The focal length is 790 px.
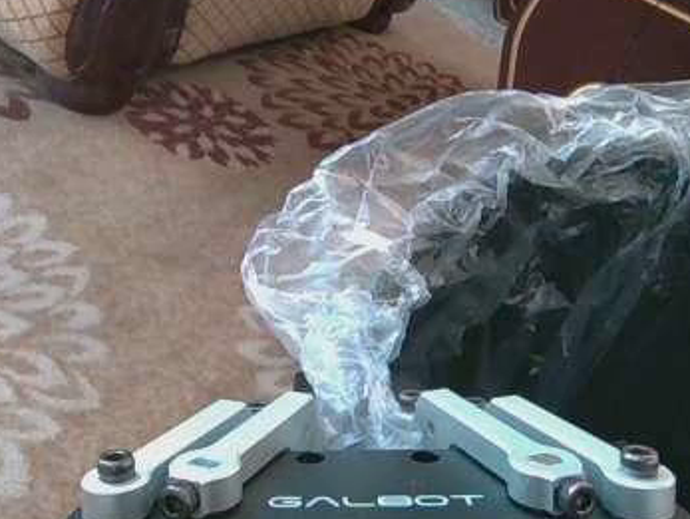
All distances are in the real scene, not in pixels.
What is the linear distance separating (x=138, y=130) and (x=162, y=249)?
0.245 meters

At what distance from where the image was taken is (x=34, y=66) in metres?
1.031

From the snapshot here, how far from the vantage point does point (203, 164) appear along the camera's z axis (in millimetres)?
1006

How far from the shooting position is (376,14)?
1.600 m

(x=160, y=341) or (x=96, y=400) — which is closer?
(x=96, y=400)

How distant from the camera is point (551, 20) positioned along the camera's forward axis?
794mm

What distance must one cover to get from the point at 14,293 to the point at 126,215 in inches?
7.07

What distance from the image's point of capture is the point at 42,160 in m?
0.884

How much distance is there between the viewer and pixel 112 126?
993 millimetres

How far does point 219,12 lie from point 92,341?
23.18 inches

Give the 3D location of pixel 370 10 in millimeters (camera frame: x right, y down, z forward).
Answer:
(53, -508, 1572)

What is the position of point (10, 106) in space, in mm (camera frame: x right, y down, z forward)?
(-415, -190, 942)

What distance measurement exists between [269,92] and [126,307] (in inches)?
23.24

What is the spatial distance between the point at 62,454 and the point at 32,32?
531mm

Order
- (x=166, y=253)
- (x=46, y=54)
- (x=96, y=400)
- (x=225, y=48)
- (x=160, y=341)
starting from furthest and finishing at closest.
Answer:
(x=225, y=48) > (x=46, y=54) > (x=166, y=253) > (x=160, y=341) > (x=96, y=400)

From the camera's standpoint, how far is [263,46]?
1.380m

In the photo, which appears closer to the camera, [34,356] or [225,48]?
[34,356]

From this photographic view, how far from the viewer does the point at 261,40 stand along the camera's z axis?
1.279 metres

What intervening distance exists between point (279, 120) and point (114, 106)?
10.44 inches

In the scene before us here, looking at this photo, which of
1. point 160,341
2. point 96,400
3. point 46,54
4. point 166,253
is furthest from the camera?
point 46,54

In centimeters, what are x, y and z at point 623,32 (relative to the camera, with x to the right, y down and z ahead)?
(27.3, -22.3, 76.4)

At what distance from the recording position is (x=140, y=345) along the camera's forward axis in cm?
72.0

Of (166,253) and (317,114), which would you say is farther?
(317,114)
